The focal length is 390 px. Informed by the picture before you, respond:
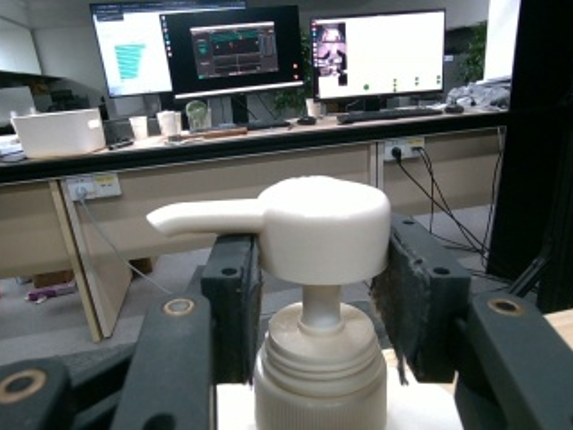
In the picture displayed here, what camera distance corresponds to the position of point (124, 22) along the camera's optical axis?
342.1 cm

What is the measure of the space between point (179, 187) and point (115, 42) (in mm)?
2748

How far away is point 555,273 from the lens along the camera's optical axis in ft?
4.14

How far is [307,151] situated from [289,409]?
1420mm

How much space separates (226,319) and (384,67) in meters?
1.79

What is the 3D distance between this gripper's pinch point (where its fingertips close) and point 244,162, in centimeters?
135.8

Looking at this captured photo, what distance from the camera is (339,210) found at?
0.270 ft

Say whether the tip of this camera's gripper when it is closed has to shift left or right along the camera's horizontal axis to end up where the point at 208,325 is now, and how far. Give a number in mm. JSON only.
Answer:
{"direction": "left", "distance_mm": 23}

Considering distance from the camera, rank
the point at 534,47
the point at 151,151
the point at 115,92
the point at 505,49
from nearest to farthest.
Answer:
1. the point at 151,151
2. the point at 534,47
3. the point at 505,49
4. the point at 115,92

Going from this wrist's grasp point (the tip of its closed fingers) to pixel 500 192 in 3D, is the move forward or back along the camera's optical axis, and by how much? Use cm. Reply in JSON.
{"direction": "forward", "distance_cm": 115.2}

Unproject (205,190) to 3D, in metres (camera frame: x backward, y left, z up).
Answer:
(-1.457, 0.305, 0.090)

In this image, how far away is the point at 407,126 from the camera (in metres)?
1.05

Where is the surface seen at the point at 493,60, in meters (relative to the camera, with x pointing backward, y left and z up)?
(-2.263, -1.211, 0.907)

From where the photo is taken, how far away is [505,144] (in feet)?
3.95

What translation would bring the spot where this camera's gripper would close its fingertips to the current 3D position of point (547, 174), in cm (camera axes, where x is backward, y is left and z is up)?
(-109.9, -80.9, 13.4)

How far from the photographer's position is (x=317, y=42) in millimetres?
1634

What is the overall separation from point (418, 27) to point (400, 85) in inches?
9.40

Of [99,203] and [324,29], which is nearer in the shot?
[99,203]

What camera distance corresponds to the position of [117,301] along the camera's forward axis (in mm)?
1735

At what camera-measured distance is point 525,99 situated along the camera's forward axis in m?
1.14

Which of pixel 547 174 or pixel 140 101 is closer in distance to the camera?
pixel 547 174

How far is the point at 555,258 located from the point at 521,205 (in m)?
0.20

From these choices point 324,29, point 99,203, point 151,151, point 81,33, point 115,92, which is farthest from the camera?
point 81,33

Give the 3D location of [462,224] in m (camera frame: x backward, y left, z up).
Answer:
(-1.703, -0.774, -0.044)

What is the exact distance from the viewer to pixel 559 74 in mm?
1107

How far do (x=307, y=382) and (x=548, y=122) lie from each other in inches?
52.92
